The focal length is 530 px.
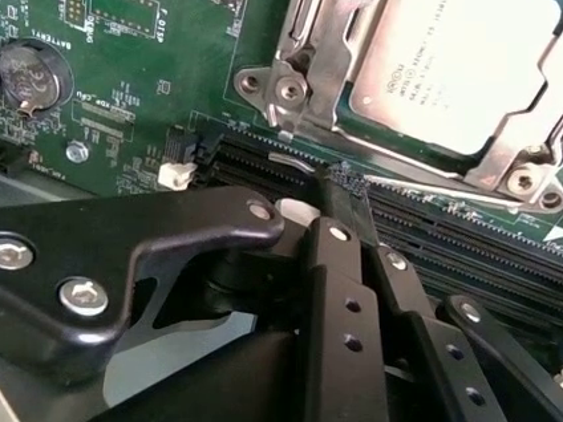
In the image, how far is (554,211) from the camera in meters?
0.15

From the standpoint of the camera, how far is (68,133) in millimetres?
181

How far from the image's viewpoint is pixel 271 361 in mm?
83

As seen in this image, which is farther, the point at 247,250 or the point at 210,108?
the point at 210,108

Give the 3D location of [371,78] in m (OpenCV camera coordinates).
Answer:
(0.023, -0.034, 0.137)

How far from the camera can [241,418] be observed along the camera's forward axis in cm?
7.0

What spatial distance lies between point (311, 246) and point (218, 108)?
0.224 feet

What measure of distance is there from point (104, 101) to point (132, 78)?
14mm

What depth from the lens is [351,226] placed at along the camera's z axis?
130mm

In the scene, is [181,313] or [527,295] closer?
[181,313]

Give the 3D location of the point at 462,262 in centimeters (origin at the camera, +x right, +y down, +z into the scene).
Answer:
(5.9, 1.7, 16.9)

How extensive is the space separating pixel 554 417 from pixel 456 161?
0.252 feet

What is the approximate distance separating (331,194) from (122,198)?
0.204ft

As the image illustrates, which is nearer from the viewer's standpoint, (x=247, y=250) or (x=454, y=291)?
(x=247, y=250)

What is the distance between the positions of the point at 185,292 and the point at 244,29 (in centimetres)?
7.6

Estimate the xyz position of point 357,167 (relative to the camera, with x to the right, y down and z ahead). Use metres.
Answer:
(0.023, -0.013, 0.160)

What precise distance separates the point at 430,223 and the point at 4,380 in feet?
0.42

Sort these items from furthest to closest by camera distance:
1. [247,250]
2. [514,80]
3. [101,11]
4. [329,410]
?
[101,11] → [514,80] → [247,250] → [329,410]

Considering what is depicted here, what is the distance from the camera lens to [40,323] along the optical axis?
0.07 metres

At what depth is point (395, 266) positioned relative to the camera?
12.2cm

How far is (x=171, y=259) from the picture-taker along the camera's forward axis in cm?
9.5

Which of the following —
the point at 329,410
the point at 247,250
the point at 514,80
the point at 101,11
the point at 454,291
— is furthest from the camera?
the point at 454,291

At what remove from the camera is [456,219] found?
0.529 ft
